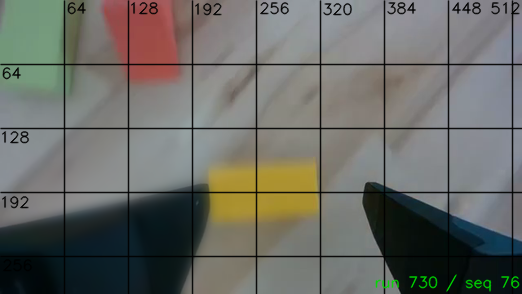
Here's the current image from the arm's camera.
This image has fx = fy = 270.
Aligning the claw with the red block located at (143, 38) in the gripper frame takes 2.9 inches left and 2.5 inches up.
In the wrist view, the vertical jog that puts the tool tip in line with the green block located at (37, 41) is 2.4 inches up.
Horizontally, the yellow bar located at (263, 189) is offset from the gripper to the left.
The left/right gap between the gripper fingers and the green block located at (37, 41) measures 5.0 inches left.
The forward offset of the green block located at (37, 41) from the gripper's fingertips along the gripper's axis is 1.9 inches.
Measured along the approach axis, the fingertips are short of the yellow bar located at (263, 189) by 1.3 inches.
